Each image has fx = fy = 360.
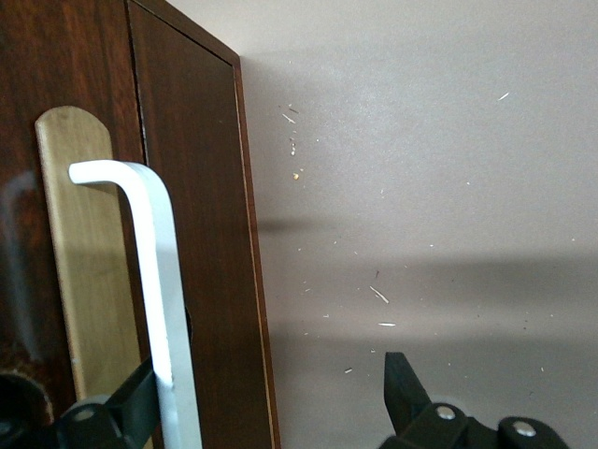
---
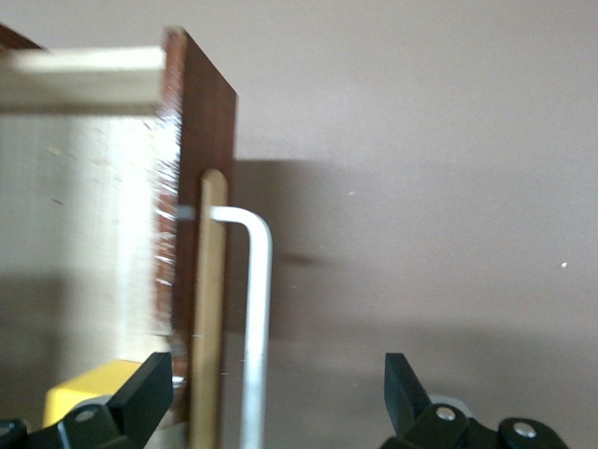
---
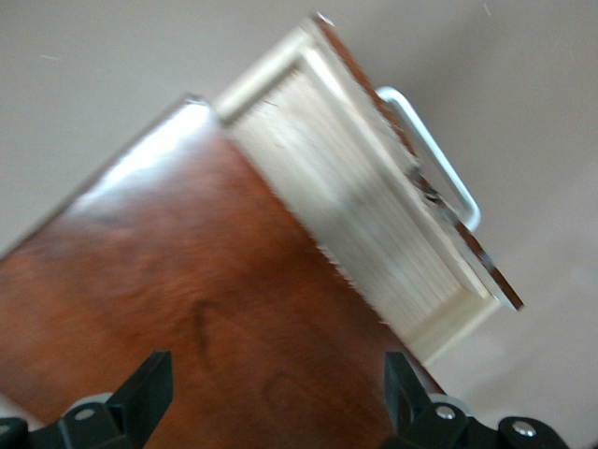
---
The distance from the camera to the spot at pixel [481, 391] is 60.3 centimeters.
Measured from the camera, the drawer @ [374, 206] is 37.4 centimeters away.
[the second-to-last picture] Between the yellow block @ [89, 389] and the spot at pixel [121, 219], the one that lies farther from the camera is the spot at pixel [121, 219].
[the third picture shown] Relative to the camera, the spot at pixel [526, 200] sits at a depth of 53.8 centimeters.
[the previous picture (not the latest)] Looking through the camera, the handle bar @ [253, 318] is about 19.7 centimeters away.
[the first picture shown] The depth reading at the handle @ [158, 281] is 12.3 centimeters.
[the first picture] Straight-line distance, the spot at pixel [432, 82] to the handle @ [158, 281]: 20.4 centimeters.
